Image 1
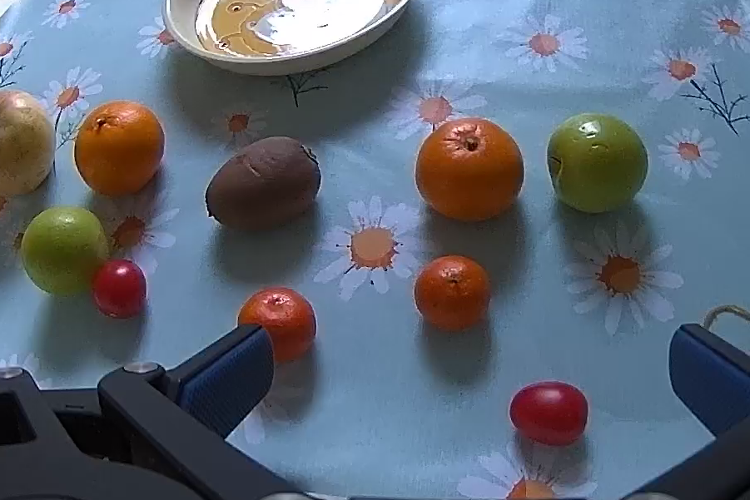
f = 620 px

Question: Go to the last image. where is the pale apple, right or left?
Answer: Left.

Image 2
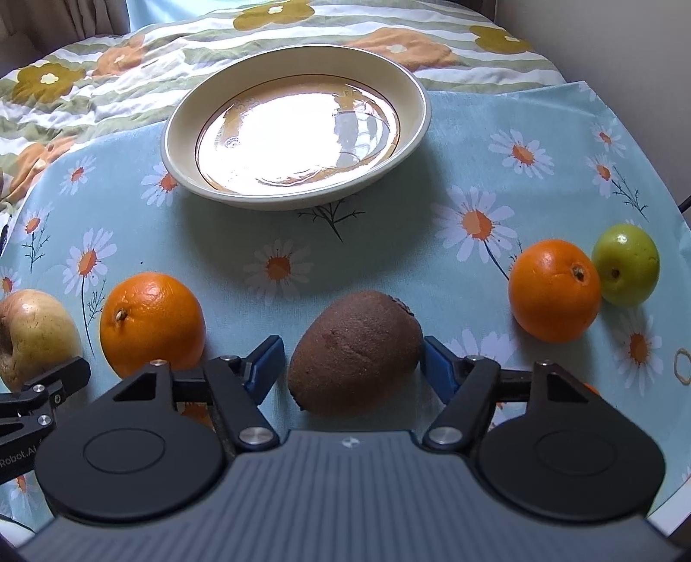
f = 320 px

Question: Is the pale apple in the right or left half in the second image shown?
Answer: Right.

